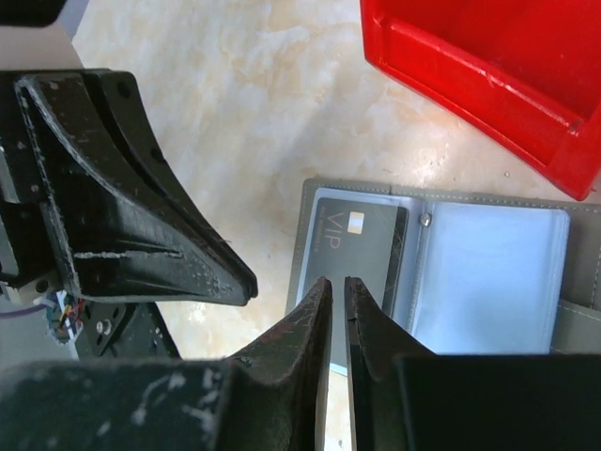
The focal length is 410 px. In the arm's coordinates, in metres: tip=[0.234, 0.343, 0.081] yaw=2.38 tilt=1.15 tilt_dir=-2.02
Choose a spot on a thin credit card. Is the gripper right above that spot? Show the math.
Thin credit card: at (357, 227)
Going straight down, the gripper lands at: (409, 289)
Gap right in the picture ~ -0.025 m
Gap up in the picture ~ 0.032 m
Picture right, in the arm's axes = (cos(yaw), sin(yaw)) = (cos(2.38), sin(2.38)) = (-0.724, 0.690)
Picture up, in the arm's axes = (-sin(yaw), cos(yaw)) = (-0.690, -0.724)
Move = gap right * picture right + gap up * picture up = -0.025 * (-0.724, 0.690) + 0.032 * (-0.690, -0.724) = (-0.004, -0.040) m
Goal = tip + move = (0.234, 0.343) + (-0.004, -0.040) = (0.230, 0.303) m
Distance to move = sqrt((-0.004)**2 + (-0.040)**2) = 0.040 m
Lined up (within 0.02 m)? 0.040 >= 0.02, so no
